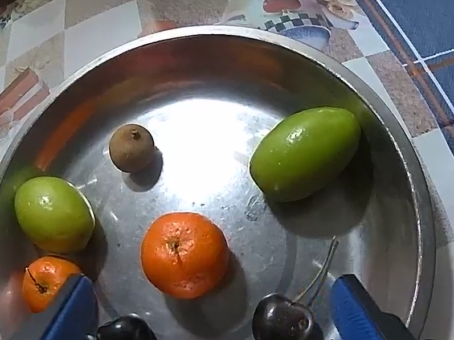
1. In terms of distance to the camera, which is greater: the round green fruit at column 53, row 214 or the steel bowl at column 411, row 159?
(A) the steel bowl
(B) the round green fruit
B
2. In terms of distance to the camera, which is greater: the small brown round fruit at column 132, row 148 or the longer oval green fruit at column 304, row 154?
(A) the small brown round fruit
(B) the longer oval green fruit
A
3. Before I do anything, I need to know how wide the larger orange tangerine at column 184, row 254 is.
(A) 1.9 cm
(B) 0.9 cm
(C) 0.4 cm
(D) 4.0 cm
D
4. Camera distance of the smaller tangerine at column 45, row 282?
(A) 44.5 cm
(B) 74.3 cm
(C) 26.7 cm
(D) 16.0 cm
D
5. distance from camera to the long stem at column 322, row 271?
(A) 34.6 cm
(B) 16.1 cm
B
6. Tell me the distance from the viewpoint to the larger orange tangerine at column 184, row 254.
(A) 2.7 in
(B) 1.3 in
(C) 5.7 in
C
